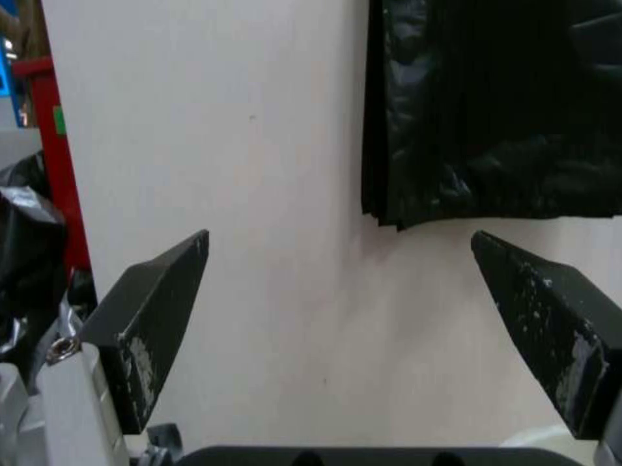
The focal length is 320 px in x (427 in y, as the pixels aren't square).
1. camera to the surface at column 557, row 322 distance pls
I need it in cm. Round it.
About 8 cm
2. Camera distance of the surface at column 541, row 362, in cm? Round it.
About 9 cm
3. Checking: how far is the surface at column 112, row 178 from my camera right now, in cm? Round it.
About 47 cm
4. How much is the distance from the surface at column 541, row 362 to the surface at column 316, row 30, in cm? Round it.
About 40 cm
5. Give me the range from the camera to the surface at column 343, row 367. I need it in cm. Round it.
About 52 cm
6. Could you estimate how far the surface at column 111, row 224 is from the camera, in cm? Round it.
About 48 cm
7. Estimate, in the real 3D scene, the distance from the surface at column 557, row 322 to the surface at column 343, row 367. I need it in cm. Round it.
About 46 cm
